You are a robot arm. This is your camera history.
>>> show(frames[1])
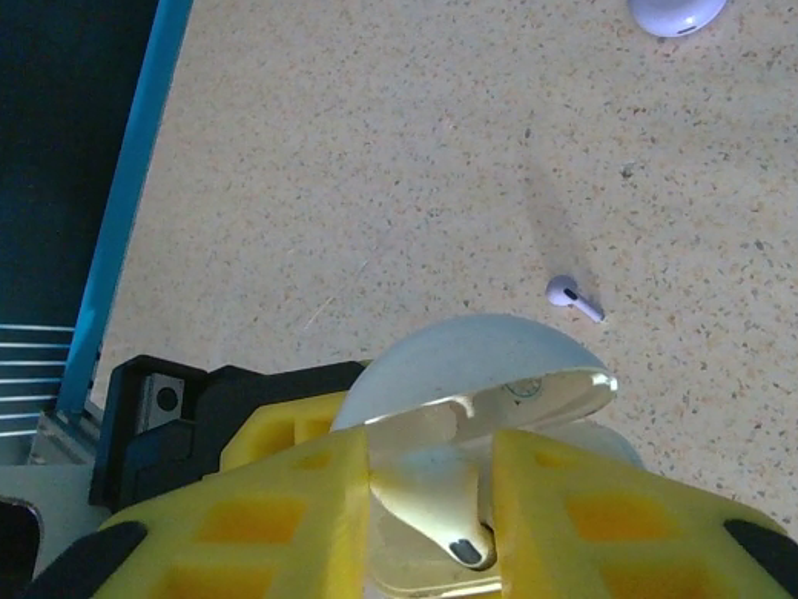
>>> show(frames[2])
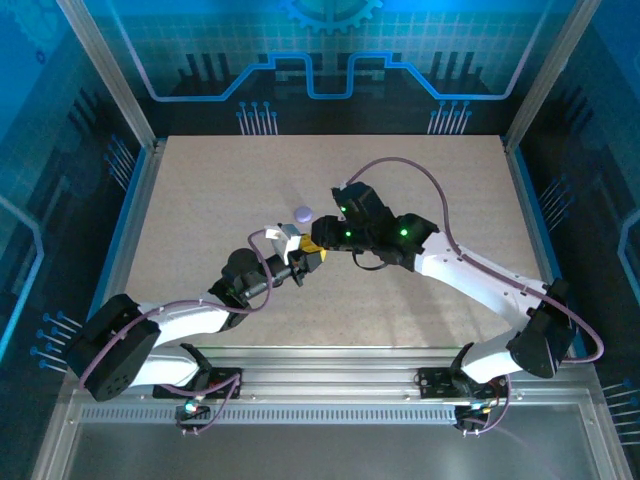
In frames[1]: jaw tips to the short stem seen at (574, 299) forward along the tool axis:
19 centimetres.
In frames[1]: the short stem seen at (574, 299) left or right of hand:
Right.
